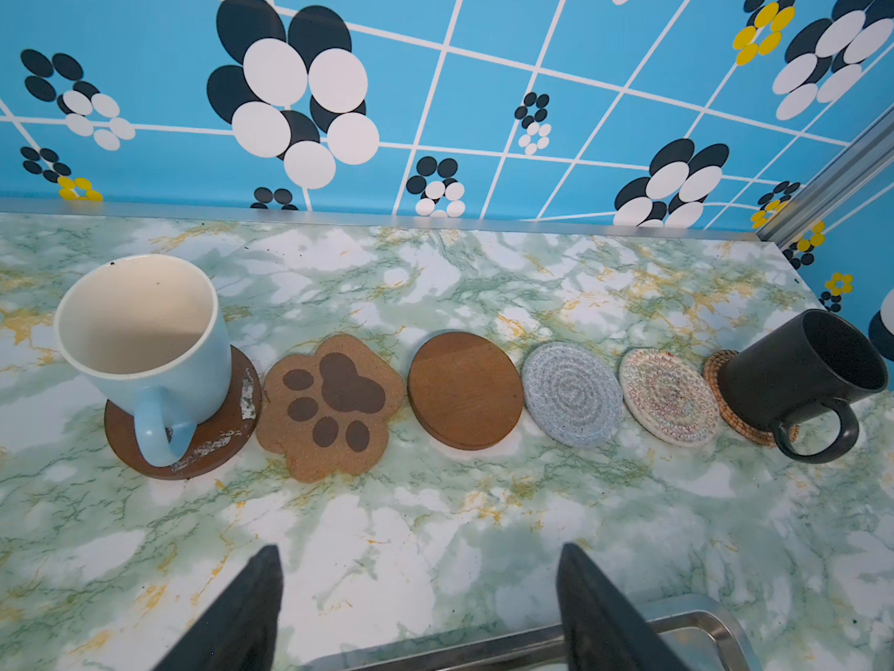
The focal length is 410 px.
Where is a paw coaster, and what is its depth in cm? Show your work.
Location: (326, 410)
Edge pixels: (280, 360), (380, 460)
Size in the image = sqrt((380 - 280)**2 + (460 - 360)**2) = 141 px
Physical size ~ 12.3 cm
Depth = focal length * physical size / size in the image = 410 * 12.3 / 141 = 35.8 cm
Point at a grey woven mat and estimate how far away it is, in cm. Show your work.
Location: (574, 394)
Edge pixels: (564, 342), (581, 446)
Size in the image = sqrt((581 - 564)**2 + (446 - 342)**2) = 105 px
Physical size ~ 10.4 cm
Depth = focal length * physical size / size in the image = 410 * 10.4 / 105 = 40.6 cm
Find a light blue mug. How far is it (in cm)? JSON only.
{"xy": [146, 327], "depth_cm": 29.0}
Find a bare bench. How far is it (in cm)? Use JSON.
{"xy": [438, 497], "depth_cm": 33.6}
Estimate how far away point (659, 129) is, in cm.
49.7
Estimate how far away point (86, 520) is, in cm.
28.8
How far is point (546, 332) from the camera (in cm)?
44.7
